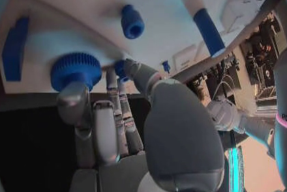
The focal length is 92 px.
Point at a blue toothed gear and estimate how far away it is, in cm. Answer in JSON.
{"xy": [76, 70], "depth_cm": 7.7}
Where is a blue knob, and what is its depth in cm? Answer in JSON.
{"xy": [131, 21], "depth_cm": 4.9}
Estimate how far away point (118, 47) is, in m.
0.095
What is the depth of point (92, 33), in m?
0.062
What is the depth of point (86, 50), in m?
0.076
